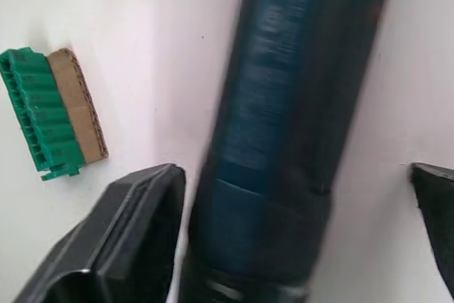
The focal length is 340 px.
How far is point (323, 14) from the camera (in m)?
0.071
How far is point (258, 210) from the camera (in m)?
0.076
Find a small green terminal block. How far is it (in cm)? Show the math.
Position in the image: (26, 72)
Edge pixels: (18, 50), (64, 174)
Size in the image = √((64 - 18)² + (174 - 50)²) = 132 px
Real size ≈ 4.6 cm
Depth = focal length × real size / size in the image = 340 × 4.6 / 132 = 11.8 cm
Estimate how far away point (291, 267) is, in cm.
8.2
